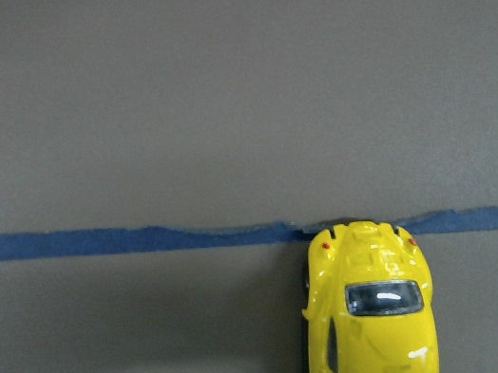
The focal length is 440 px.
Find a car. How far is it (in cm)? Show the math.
Location: (370, 340)
Endpoints: (302, 311), (431, 311)
Apparent span = 431 - 302 = 129 px
Actual span ~ 4.5 cm
Depth = focal length * actual span / apparent span = 440 * 4.5 / 129 = 15.3 cm
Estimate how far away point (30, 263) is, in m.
0.161
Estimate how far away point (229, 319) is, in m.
0.174
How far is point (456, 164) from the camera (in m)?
0.181
